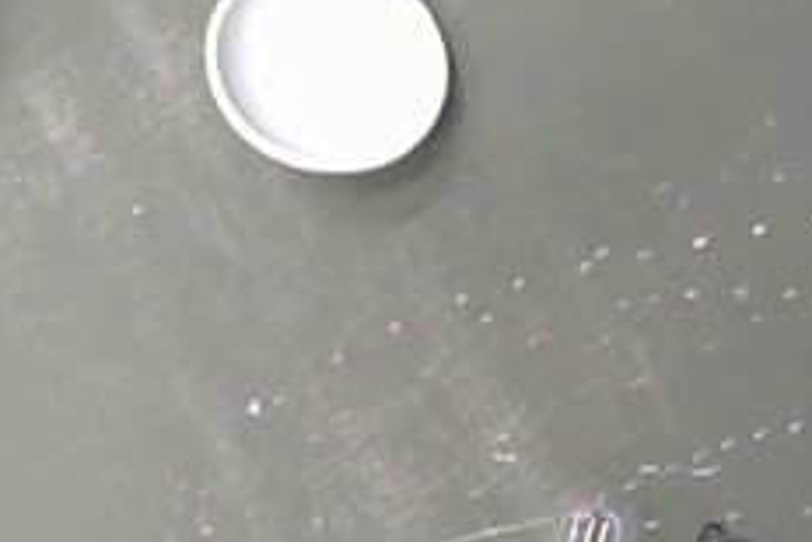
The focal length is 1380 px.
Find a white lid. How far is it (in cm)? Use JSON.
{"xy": [323, 54], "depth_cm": 30.0}
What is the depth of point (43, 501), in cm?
31.9
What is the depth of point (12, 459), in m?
0.322
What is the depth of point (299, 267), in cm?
30.8
